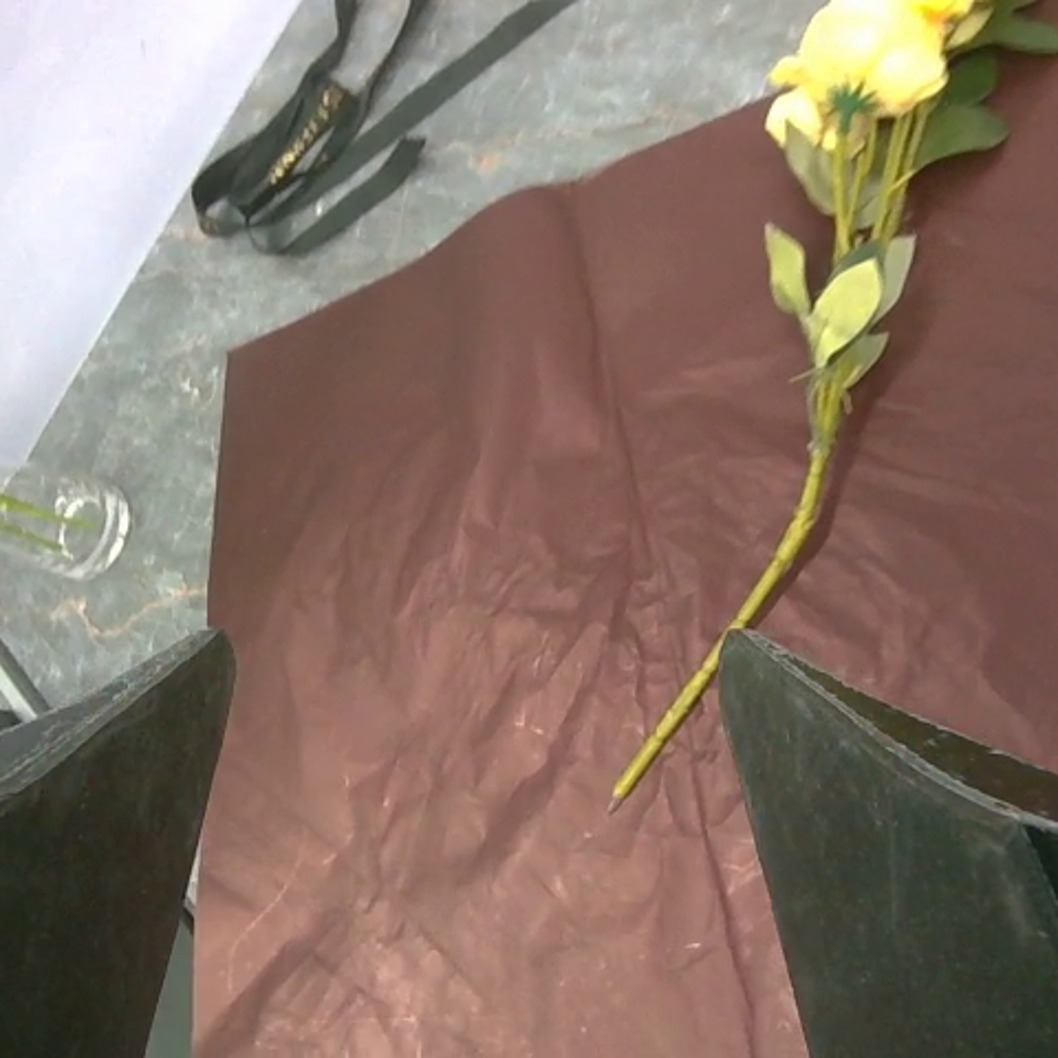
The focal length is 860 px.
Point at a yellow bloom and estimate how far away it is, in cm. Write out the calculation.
Position in the image: (873, 54)
Opposite edges: (785, 58), (944, 58)
Size in the image = 944 - 785 = 159 px
True size ≈ 6.5 cm
Distance = focal length · true size / size in the image = 860 · 6.5 / 159 = 35.2 cm
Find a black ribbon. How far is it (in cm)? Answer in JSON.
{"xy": [309, 148], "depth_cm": 57.6}
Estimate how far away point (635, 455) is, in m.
0.402
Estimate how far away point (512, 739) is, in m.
0.395
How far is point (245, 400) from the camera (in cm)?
54.8
